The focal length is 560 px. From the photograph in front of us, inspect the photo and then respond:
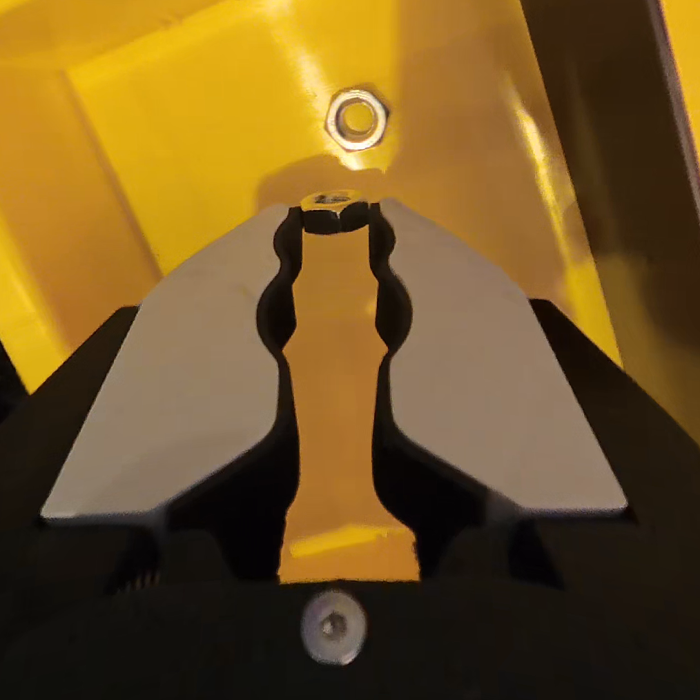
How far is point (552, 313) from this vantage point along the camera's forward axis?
0.095m

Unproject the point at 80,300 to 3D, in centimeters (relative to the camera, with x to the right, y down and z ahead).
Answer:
(-7.1, -1.4, 14.6)

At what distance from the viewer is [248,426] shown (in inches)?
3.04

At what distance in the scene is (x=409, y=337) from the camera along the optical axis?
0.295ft

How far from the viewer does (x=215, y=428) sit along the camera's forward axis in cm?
7.7

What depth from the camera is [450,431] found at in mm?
77

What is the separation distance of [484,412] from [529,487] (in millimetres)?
12

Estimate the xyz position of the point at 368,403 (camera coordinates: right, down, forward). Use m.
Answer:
(0.006, 0.016, 0.192)

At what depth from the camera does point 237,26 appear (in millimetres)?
142

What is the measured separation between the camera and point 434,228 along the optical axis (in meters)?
0.115

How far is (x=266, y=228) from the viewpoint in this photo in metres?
0.114

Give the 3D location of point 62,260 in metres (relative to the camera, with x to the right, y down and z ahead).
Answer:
(-0.075, -0.024, 0.141)

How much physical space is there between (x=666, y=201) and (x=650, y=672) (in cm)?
7.3

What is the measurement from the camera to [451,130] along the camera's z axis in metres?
0.150
